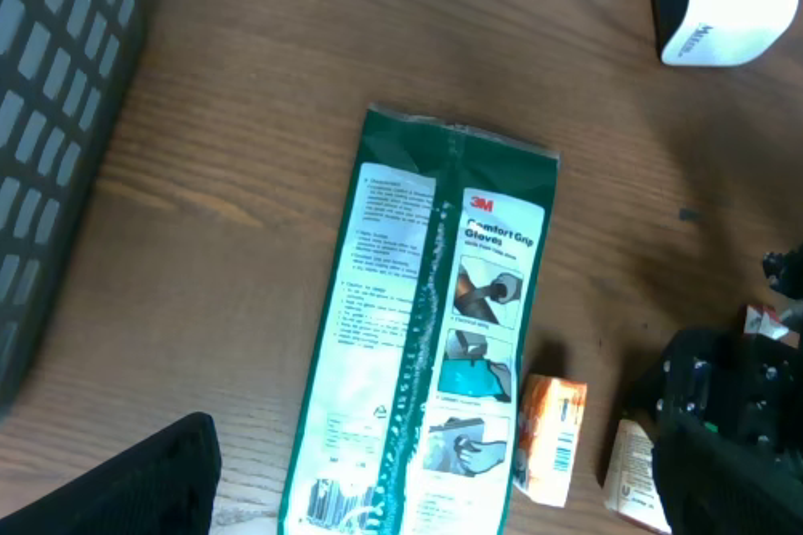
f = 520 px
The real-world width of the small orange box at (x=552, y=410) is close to 0.03 metres.
